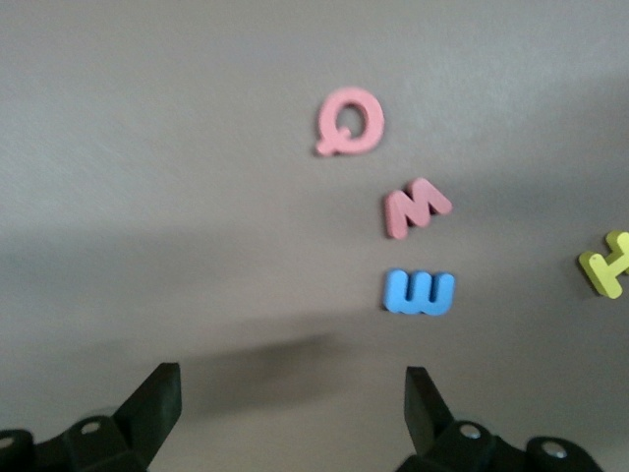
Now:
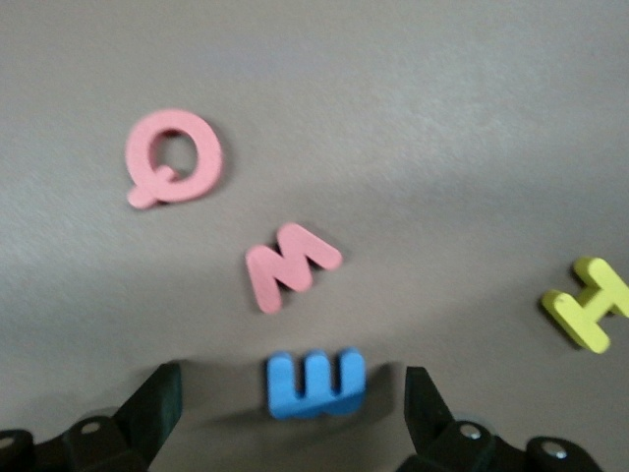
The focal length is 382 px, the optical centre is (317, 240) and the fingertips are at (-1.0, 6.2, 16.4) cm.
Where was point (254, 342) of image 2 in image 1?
[382, 258]
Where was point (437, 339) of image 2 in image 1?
[503, 276]
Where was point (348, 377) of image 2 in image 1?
[442, 290]
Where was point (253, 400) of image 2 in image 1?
[375, 297]
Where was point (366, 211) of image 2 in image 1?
[470, 177]
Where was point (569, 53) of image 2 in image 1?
out of view
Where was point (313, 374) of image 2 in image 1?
[419, 285]
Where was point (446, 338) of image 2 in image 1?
[509, 276]
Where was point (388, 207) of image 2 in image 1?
[485, 177]
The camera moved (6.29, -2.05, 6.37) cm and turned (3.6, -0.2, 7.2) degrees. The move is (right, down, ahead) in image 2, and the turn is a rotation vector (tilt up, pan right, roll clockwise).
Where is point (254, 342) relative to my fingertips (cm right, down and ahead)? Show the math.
Match in image 1: (382, 258)
Lens distortion: small
Without the rotation = (382, 258) rotated by (-3.6, 0.2, -7.2) degrees = (387, 274)
Parallax in x = 387 − 254 = 133 px
Pixels from centre = 387 − 317 = 70 px
Depth = (focal length × move right − pixels from centre × move ahead) / parallax = (382 × 6.29 − 70 × 6.37) / 133 = (2402.78 − 445.9) / 133 = 1956.88 / 133 = 14.7 cm
Right of the camera = (x − centre x) × depth / focal length = (254 − 317) × 14.7 / 382 = -2.4 cm
Down from the camera = (y − centre y) × depth / focal length = (342 − 240) × 14.7 / 382 = 3.9 cm
Offset = (right, down, depth) − fingertips = (-2.4, 3.9, 14.7) − (-1.0, 6.2, 16.4) = (-1.4, -2.3, -1.7) cm
Between the fingers? no
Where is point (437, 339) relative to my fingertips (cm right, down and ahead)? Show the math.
Match in image 1: (503, 276)
Lens distortion: small
Without the rotation = (503, 276) rotated by (-3.6, 0.2, -7.2) degrees = (510, 276)
Parallax in x = 510 − 437 = 73 px
Pixels from centre = 510 − 317 = 193 px
Depth = (focal length × move right − pixels from centre × move ahead) / parallax = (382 × 6.29 − 193 × 6.37) / 73 = (2402.78 − 1229.41) / 73 = 1173.37 / 73 = 16.1 cm
Right of the camera = (x − centre x) × depth / focal length = (437 − 317) × 16.1 / 382 = 5.1 cm
Down from the camera = (y − centre y) × depth / focal length = (339 − 240) × 16.1 / 382 = 4.2 cm
Offset = (right, down, depth) − fingertips = (5.1, 4.2, 16.1) − (-1.0, 6.2, 16.4) = (6.1, -2.0, -0.3) cm
Between the fingers? no
